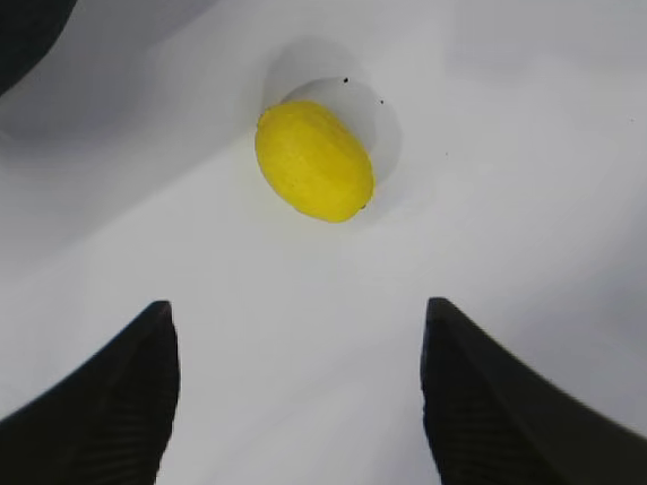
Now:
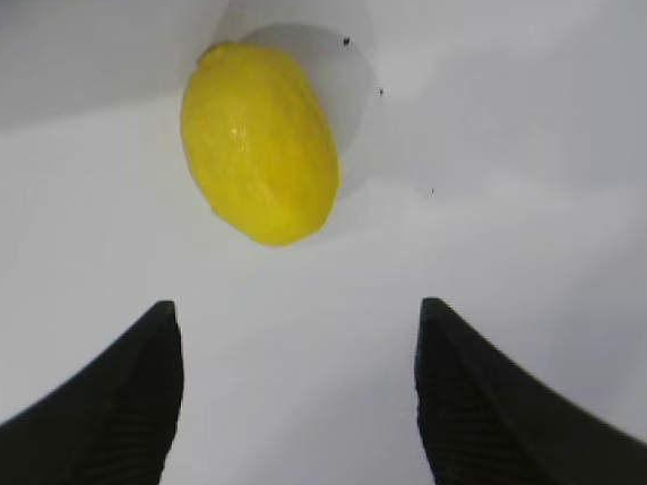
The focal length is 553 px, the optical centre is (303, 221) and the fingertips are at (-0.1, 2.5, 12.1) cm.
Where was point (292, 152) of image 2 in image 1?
[333, 156]
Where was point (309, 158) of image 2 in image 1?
[345, 157]
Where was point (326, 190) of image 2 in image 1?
[365, 177]
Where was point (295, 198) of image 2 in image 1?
[345, 185]
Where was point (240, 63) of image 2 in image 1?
[284, 115]
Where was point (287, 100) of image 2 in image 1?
[321, 126]
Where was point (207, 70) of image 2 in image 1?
[264, 127]
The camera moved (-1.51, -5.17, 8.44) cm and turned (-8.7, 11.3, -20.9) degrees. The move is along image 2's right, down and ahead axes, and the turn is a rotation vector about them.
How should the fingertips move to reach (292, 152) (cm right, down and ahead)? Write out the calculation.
In image 1: (333, 156)
Lens distortion: small
Corrected for the turn = (333, 156) rotated by (8.7, -11.3, 20.9) degrees = (263, 65)
Disparity in y = 65 - 152 = -87 px
Pixels from centre = 65 - 221 = -156 px
Depth = (focal length × move down - pixels from centre × move ahead) / disparity = (553 × (-5.17) - (-156) × 8.44) / (-87) = (-2859.01 - (-1316.64)) / (-87) = -1542.37 / (-87) = 17.7 cm
Right of the camera = (x - centre x) × depth / focal length = (292 - 303) × 17.7 / 553 = -0.4 cm
Down from the camera = (y - centre y) × depth / focal length = (152 - 221) × 17.7 / 553 = -2.2 cm
From the fingertips = (right, down, depth) - fingertips = (-0.4, -2.2, 17.7) - (-0.1, 2.5, 12.1) = (-0.3, -4.7, 5.6) cm
Is that point where the fingertips would close? no
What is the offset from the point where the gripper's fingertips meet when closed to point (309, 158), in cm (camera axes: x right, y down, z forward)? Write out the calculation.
In image 1: (345, 157)
Lens distortion: small
Corrected for the turn = (345, 157) rotated by (8.7, -11.3, 20.9) degrees = (274, 71)
Disparity in y = 71 - 158 = -87 px
Pixels from centre = 71 - 221 = -150 px
Depth = (focal length × move down - pixels from centre × move ahead) / disparity = (553 × (-5.17) - (-150) × 8.44) / (-87) = (-2859.01 - (-1266)) / (-87) = -1593.01 / (-87) = 18.3 cm
Right of the camera = (x - centre x) × depth / focal length = (309 - 303) × 18.3 / 553 = 0.2 cm
Down from the camera = (y - centre y) × depth / focal length = (158 - 221) × 18.3 / 553 = -2.1 cm
From the fingertips = (right, down, depth) - fingertips = (0.2, -2.1, 18.3) - (-0.1, 2.5, 12.1) = (0.3, -4.6, 6.2) cm
Is that point where the fingertips would close? no
